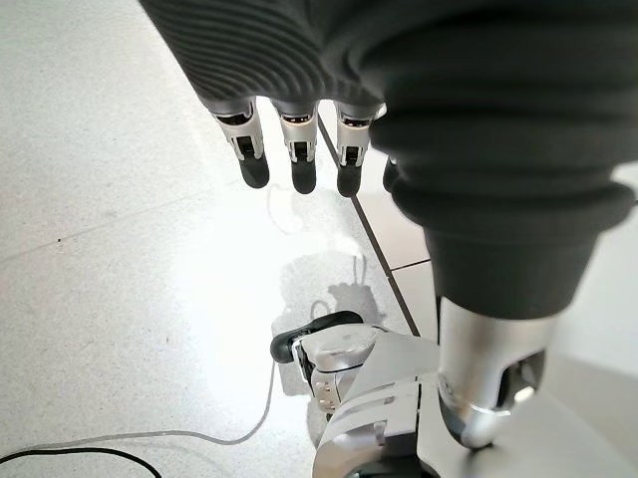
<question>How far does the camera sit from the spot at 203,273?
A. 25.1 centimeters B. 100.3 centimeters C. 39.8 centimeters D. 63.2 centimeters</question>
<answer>D. 63.2 centimeters</answer>
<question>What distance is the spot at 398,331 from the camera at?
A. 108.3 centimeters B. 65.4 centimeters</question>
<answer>B. 65.4 centimeters</answer>
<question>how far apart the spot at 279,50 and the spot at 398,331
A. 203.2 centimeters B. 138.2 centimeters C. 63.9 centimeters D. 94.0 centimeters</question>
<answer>C. 63.9 centimeters</answer>
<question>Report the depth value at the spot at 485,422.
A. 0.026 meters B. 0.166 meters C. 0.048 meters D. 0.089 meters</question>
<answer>D. 0.089 meters</answer>
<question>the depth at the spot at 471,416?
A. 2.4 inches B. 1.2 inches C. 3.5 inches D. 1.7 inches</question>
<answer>C. 3.5 inches</answer>
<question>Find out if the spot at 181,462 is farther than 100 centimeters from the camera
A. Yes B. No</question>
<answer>B. No</answer>
